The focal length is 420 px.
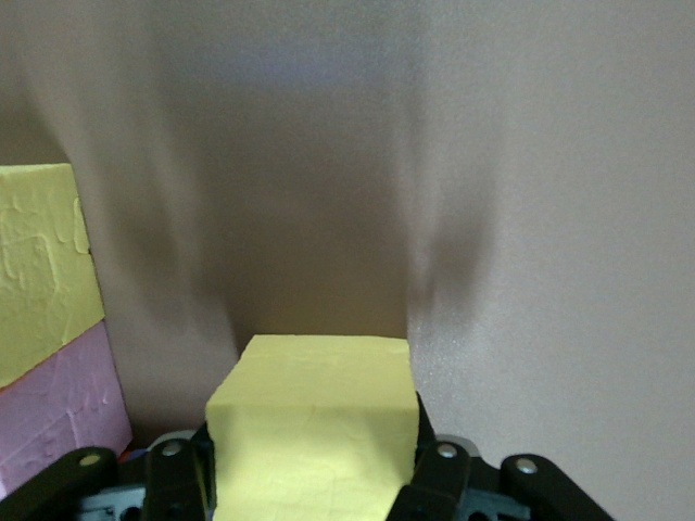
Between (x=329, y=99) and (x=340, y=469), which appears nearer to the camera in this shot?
(x=340, y=469)

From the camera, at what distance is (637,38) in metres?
0.130

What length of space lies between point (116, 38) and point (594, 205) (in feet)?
0.568

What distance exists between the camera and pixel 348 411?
0.118m

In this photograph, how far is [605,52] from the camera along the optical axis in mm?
131

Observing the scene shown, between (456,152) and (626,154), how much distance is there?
57 millimetres

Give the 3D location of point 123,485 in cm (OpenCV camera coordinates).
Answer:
(-5.7, 5.5, 10.5)

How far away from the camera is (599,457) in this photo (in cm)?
18.0

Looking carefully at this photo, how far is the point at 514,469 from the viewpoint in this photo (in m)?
0.109

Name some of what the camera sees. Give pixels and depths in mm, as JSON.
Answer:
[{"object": "yellow block", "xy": [38, 267], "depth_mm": 140}]

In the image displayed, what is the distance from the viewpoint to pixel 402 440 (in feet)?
0.390

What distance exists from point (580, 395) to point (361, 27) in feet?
0.534

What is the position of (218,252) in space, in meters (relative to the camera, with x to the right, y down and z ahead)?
(-0.051, -0.005, 0.162)

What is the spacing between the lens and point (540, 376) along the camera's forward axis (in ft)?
0.557

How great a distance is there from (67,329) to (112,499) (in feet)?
0.254

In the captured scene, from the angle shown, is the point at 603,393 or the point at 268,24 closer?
the point at 268,24

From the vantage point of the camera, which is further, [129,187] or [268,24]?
[129,187]

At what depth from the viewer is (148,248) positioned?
164 millimetres
